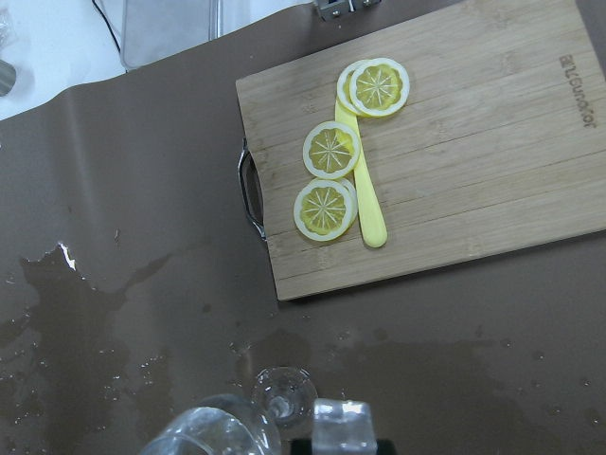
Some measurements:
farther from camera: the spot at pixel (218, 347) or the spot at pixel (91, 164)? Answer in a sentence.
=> I think the spot at pixel (91, 164).
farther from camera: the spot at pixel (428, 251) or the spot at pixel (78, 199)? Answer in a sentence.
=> I think the spot at pixel (78, 199).
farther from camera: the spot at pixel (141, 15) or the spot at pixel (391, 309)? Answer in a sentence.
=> I think the spot at pixel (141, 15).
